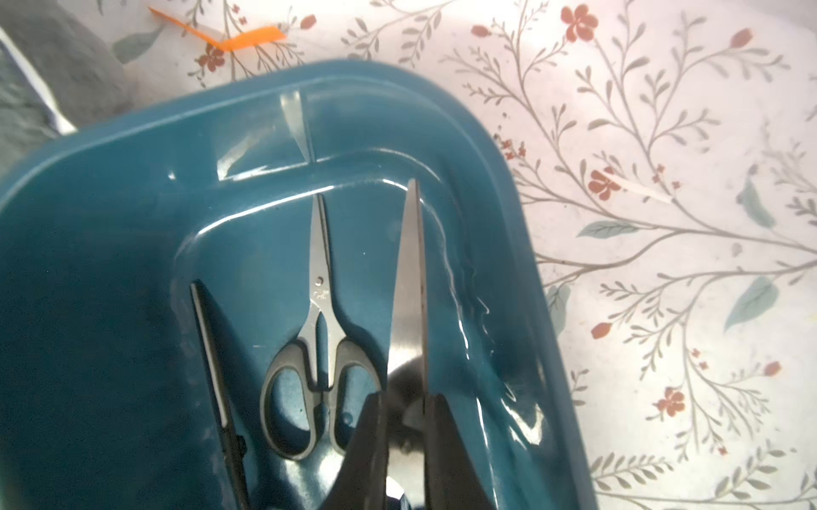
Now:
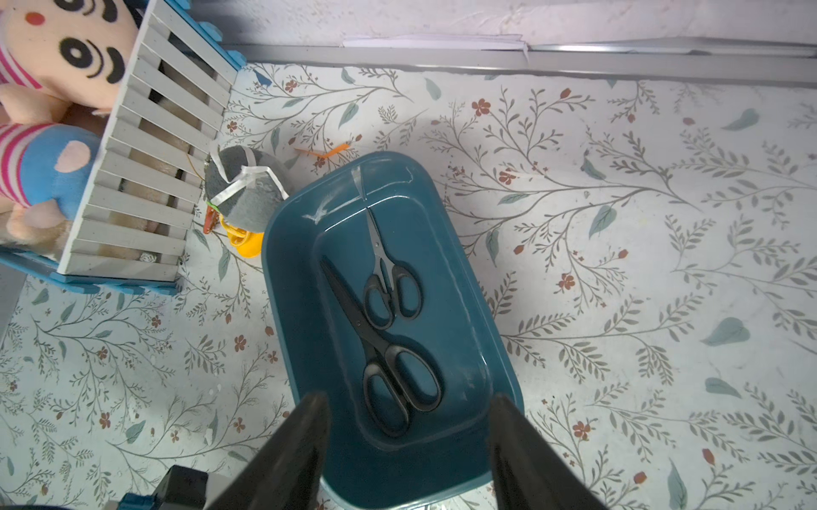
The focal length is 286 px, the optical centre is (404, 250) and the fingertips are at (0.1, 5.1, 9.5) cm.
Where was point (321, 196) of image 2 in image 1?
[208, 138]
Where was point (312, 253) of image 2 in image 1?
[179, 266]
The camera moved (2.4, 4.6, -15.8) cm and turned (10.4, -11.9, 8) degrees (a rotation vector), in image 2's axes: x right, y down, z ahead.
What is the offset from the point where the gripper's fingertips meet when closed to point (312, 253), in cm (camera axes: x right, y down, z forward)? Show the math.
Same point in image 1: (179, 266)
Lens distortion: small
Corrected for the turn = (179, 266) rotated by (-10.4, 11.9, -8) degrees = (264, 339)
Parallax in y = 339 - 253 = 86 px
Pixels from centre = 339 - 250 = 89 px
Depth = (focal length * move down - pixels from centre * move ahead) / parallax = (286 * 4.6 - 89 * (-15.8)) / 86 = (1315.6 - (-1406.2)) / 86 = 2721.8 / 86 = 31.6 cm
Right of the camera = (x - centre x) * depth / focal length = (312 - 404) * 31.6 / 286 = -10.2 cm
Down from the camera = (y - centre y) * depth / focal length = (253 - 250) * 31.6 / 286 = 0.3 cm
Offset = (right, down, depth) - fingertips = (-10.2, 0.3, 31.6) - (0.1, 5.1, 9.5) = (-10.3, -4.8, 22.1) cm
Would closing now pinch that exact spot? no
